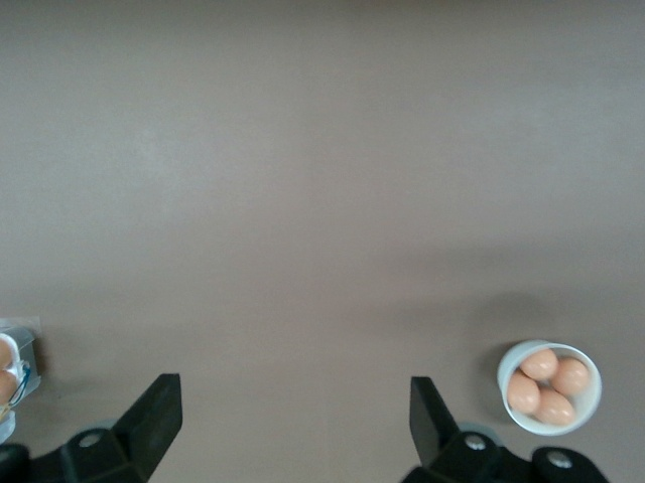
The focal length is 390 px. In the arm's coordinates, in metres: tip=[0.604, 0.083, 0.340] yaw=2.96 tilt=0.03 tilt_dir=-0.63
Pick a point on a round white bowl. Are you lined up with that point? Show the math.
Round white bowl: pixel (502, 381)
Going straight down, the gripper lands at: (320, 261)
Error right in the image ≈ 0.228 m
Error up in the image ≈ -0.152 m
Image right, in the arm's axes = (cos(yaw), sin(yaw)) = (cos(2.96), sin(2.96)) = (-0.984, 0.181)
Image up, in the arm's axes = (-sin(yaw), cos(yaw)) = (-0.181, -0.984)
Move = error right · image right + error up · image up = 0.228 · (-0.984, 0.181) + (-0.152) · (-0.181, -0.984) = (-0.197, 0.191) m
Target = tip + move = (0.604, 0.083) + (-0.197, 0.191) = (0.407, 0.274) m
Distance to move = √((-0.197)² + 0.191²) = 0.274 m
Lined up (within 0.02 m)? 0.274 ≥ 0.02, so no
